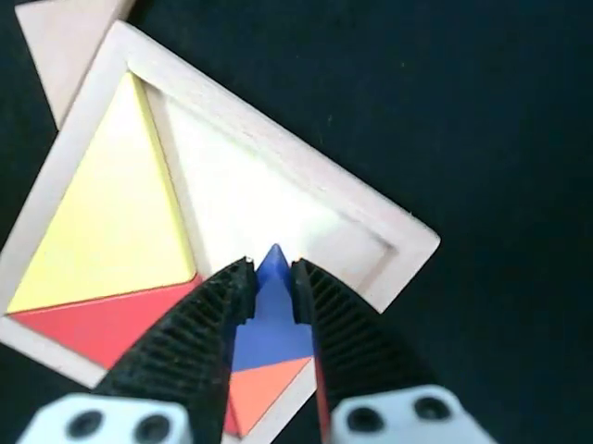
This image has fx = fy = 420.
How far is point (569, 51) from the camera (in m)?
0.140
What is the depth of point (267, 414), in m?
0.171
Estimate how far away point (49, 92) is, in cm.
13.8
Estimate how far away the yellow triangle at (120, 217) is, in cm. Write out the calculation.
Physical size ≈ 4.8 cm
Edge pixels: (67, 191), (192, 253)
Size in pixels = √((192 - 67)² + (253 - 191)²) = 140 px
Depth = focal length · physical size / size in pixels = 420 · 4.8 / 140 = 14.4 cm
